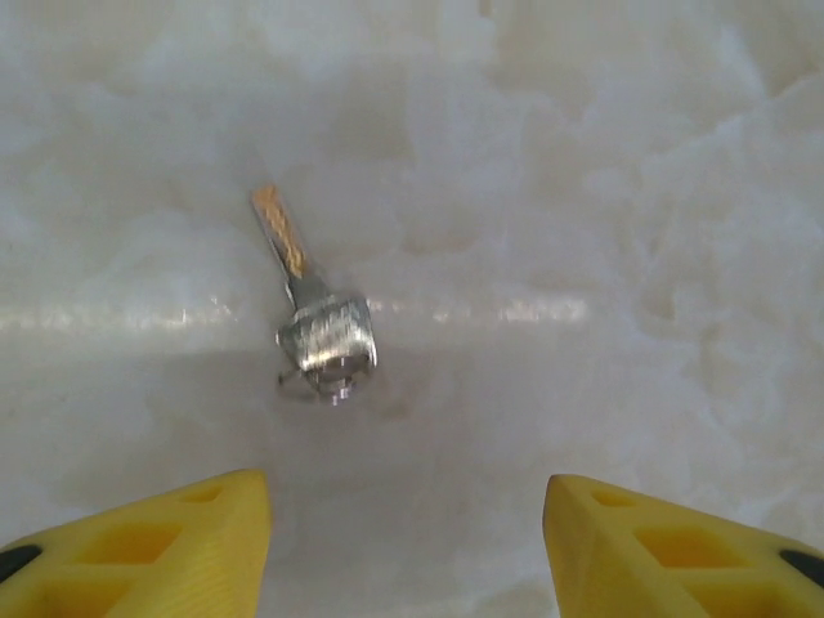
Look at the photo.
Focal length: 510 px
the key at pixel (327, 340) L/R - left
the key at pixel (327, 340) camera distance - 5 in
